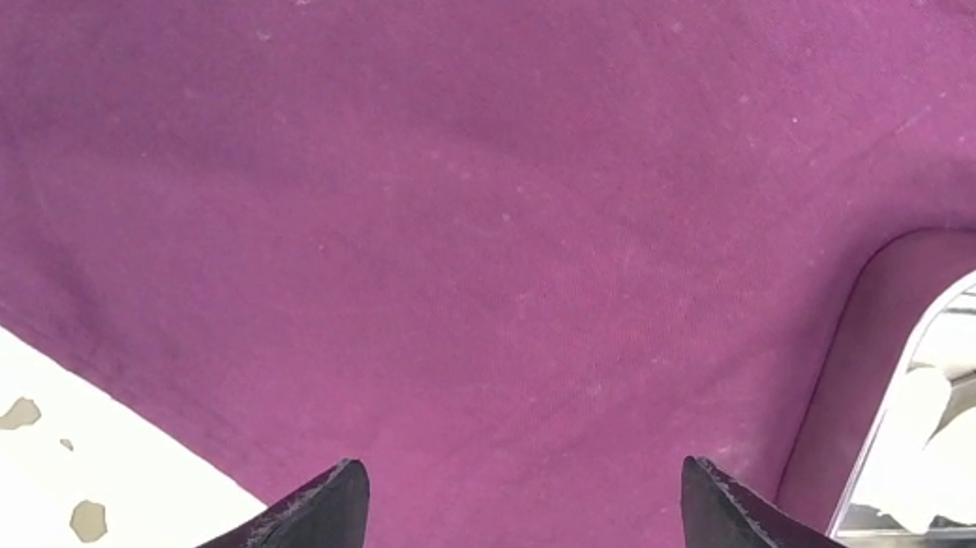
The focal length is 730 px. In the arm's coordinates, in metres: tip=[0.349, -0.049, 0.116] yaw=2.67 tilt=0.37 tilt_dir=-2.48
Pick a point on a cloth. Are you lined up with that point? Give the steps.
Cloth: at (488, 196)
Where the gripper would land: (485, 273)
Offset right in the image ≈ 0.002 m
Offset up in the image ≈ 0.026 m
Image right, in the arm's axes = (cos(yaw), sin(yaw)) = (cos(2.67), sin(2.67)) = (-0.891, 0.454)
Image up, in the arm's axes = (-sin(yaw), cos(yaw)) = (-0.454, -0.891)
Move = offset right · image right + offset up · image up = 0.002 · (-0.891, 0.454) + 0.026 · (-0.454, -0.891) = (-0.014, -0.022) m
Goal = tip + move = (0.349, -0.049) + (-0.014, -0.022) = (0.335, -0.071) m
Distance to move = √((-0.014)² + (-0.022)²) = 0.026 m
Lined up (within 0.02 m)? 0.026 ≥ 0.02, so no
